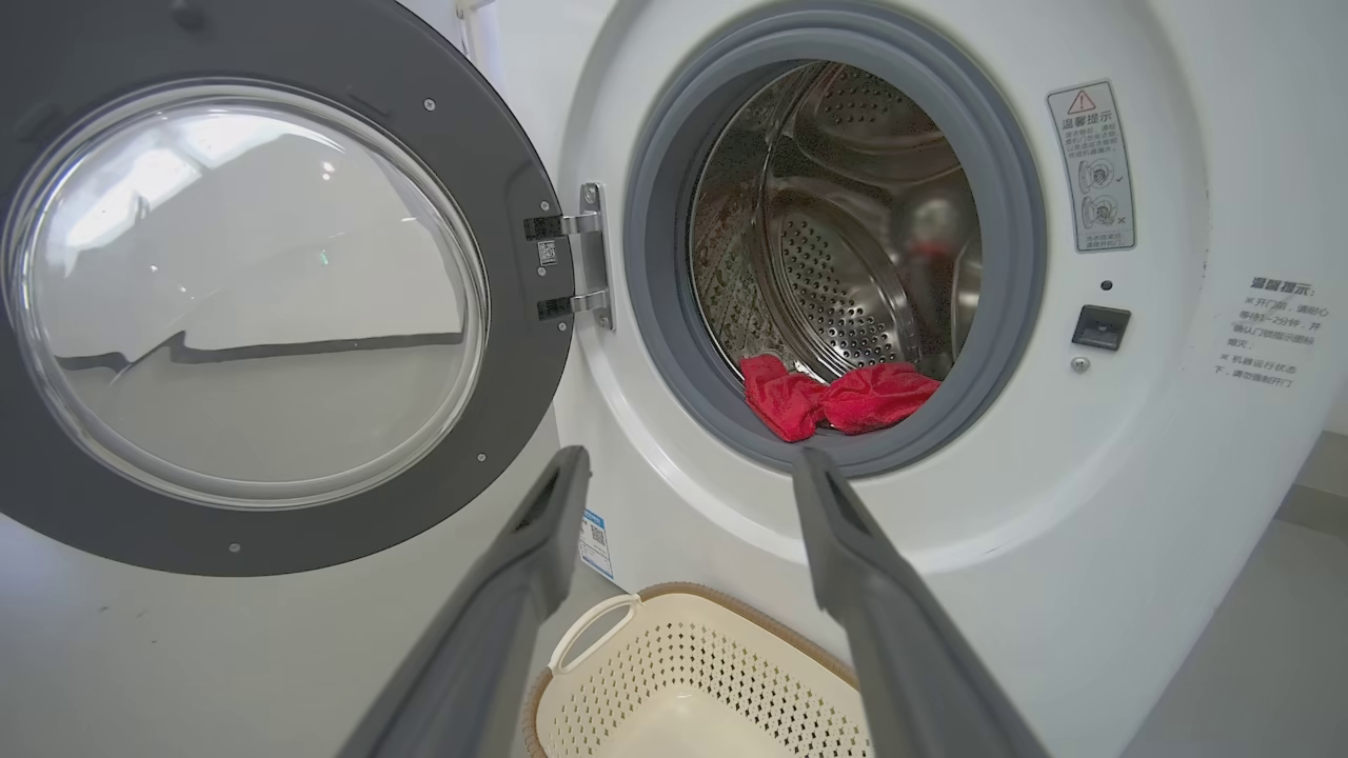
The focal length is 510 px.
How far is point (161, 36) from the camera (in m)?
0.279
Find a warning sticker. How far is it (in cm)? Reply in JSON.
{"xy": [1090, 170], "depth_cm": 23.7}
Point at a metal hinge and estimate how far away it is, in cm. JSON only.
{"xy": [590, 258], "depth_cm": 49.0}
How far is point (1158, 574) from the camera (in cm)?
25.7
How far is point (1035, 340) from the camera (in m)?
0.279
